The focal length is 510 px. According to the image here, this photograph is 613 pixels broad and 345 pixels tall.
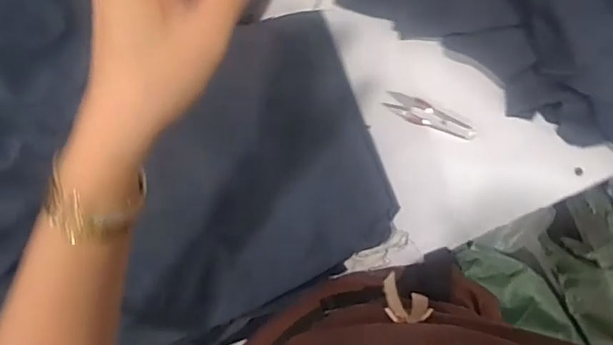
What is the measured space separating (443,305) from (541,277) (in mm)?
898

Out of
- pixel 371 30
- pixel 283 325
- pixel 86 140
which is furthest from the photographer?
pixel 371 30

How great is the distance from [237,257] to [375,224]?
14.5cm

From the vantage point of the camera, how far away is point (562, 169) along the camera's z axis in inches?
22.07

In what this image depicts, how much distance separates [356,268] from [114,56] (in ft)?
1.286

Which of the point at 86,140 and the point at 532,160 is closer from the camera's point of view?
the point at 86,140

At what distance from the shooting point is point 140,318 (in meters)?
0.499

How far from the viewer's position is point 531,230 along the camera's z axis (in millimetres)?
1200

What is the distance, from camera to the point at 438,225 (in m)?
0.572

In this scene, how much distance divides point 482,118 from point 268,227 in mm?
260

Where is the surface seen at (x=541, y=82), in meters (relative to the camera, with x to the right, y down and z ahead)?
(0.239, -0.091, 0.523)

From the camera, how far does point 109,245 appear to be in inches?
11.43

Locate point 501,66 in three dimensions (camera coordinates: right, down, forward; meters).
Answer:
(0.205, -0.111, 0.540)

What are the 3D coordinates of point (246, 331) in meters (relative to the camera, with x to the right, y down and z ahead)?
(-0.066, 0.173, 0.560)

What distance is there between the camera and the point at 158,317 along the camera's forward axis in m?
0.502

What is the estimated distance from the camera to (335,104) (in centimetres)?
54.3

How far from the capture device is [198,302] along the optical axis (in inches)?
20.01

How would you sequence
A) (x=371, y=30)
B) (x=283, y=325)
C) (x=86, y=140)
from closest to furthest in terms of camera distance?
(x=86, y=140) < (x=283, y=325) < (x=371, y=30)

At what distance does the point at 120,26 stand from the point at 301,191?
323 mm

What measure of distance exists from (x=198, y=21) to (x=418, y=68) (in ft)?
1.226

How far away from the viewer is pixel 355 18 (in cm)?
55.6

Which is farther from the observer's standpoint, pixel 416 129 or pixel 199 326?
pixel 416 129
